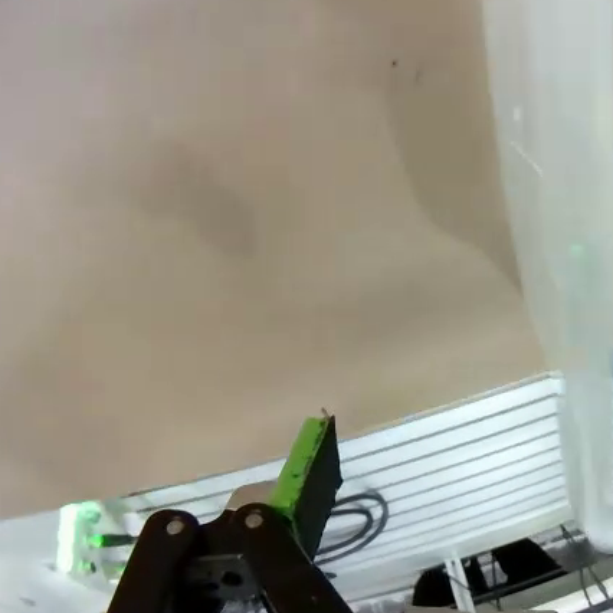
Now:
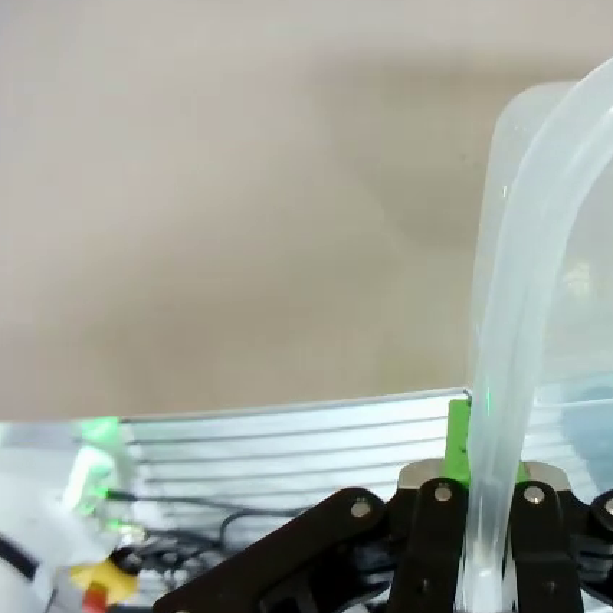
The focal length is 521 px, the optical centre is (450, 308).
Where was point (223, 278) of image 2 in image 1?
[85, 336]
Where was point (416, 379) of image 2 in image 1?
[400, 399]
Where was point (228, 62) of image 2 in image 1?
out of view
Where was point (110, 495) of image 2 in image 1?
[106, 541]
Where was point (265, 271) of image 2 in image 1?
[134, 313]
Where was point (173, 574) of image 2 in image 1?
hidden
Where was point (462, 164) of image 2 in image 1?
[395, 71]
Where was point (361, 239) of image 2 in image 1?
[256, 233]
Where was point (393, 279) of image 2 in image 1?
[326, 280]
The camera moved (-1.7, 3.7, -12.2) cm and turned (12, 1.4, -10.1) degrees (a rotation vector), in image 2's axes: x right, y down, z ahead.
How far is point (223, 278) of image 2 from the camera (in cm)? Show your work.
In image 1: (85, 336)
Lens distortion: too large to triangulate
Estimated depth ≈ 28.3 cm
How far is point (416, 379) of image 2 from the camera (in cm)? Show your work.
In image 1: (400, 399)
Lens distortion: small
Corrected for the turn = (400, 399) rotated by (-12, -1.4, 10.1) degrees = (358, 505)
Shift in y = 505 - 379 = 126 px
Pixels from centre = 505 - 308 = 197 px
Depth = (focal length * move down - pixels from centre * move ahead) / shift = (521 * 3.7 - 197 * (-12.2)) / 126 = (1927.7 - (-2403.4)) / 126 = 4331.1 / 126 = 34.4 cm
